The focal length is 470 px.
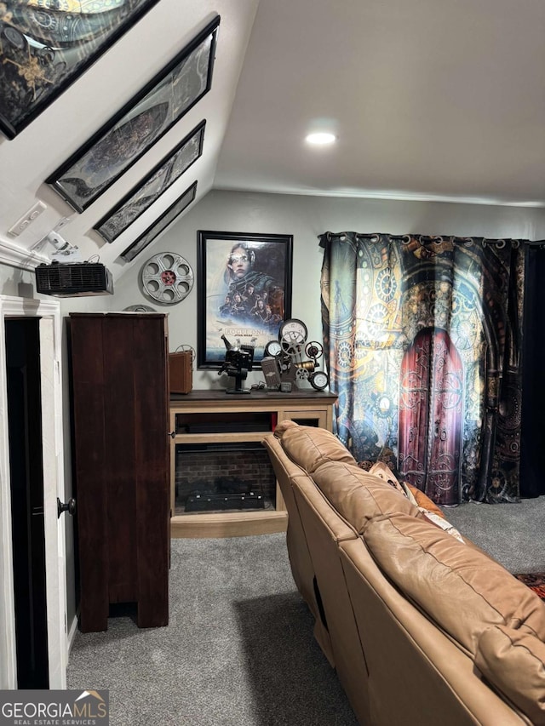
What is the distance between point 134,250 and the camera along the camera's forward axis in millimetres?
3047

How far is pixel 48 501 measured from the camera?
1.77m

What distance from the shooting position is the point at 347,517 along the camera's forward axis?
1546 mm

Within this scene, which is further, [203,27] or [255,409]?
[255,409]

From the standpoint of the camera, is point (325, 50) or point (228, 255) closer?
point (325, 50)

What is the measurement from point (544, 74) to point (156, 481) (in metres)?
2.50

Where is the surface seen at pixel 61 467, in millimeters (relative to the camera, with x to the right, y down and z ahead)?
(-870, 432, 1944)

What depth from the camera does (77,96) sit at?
1.07 metres

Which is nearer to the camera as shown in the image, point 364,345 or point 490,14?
point 490,14

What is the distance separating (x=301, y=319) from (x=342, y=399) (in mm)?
761

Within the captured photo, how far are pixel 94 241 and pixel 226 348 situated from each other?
5.90ft

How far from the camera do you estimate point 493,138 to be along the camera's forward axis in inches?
101

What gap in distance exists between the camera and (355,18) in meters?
1.54

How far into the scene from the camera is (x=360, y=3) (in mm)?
1467

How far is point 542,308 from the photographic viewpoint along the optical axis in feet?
14.0

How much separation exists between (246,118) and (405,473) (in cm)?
308

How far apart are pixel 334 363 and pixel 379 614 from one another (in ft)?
9.26

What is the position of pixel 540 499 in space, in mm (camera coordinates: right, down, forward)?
(2430, 1236, 4273)

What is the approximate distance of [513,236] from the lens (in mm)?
4297

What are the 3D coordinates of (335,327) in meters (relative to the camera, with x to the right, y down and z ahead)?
(0.52, -0.30, 3.93)

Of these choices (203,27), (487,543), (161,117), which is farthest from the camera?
(487,543)

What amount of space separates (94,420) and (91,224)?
952mm

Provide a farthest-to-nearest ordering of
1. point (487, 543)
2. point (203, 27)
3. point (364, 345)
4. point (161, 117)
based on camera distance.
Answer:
point (364, 345) > point (487, 543) > point (161, 117) > point (203, 27)
